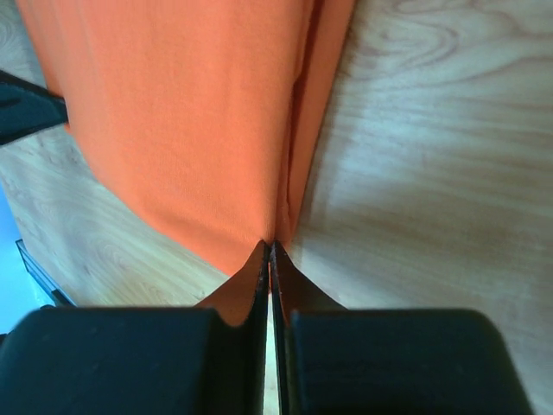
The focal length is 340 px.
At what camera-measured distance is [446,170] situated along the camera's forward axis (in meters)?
0.100

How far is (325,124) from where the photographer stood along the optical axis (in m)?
0.123

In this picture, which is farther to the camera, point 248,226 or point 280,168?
point 248,226

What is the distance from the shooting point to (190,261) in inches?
8.90

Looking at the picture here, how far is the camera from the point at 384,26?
0.321ft

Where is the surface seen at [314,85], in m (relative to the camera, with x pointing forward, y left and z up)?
(0.114, -0.014, 0.041)

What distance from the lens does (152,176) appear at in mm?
196

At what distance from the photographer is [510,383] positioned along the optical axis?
0.030m

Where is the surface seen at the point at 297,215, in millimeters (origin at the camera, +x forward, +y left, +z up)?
(145, -11, -4)

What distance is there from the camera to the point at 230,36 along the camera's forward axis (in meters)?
0.121

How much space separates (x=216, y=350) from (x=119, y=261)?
1.038 ft

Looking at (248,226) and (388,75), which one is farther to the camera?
(248,226)

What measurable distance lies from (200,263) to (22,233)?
2.019 ft

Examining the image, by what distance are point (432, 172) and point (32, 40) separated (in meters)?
0.319

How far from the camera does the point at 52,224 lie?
0.453 meters

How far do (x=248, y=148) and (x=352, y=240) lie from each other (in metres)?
0.056

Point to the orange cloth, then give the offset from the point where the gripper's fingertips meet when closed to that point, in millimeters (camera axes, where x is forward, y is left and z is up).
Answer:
(190, 112), offset (7, 37, 64)
